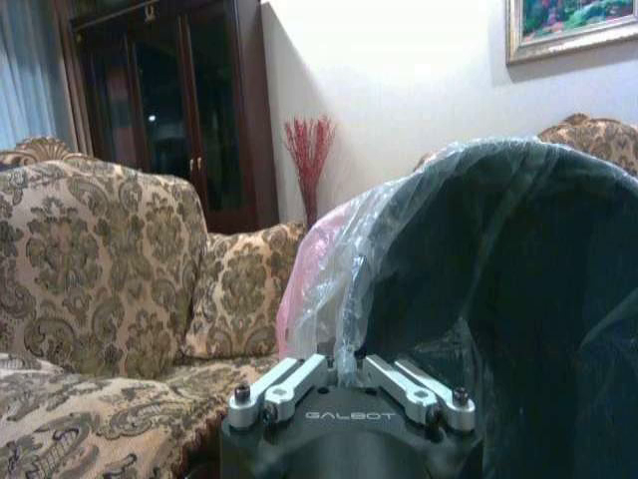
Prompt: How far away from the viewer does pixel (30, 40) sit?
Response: 98.7 in

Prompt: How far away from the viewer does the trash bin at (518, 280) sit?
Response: 10.6 in

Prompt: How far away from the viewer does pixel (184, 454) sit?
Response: 15.3 in

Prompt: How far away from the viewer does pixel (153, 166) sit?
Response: 100.0 in

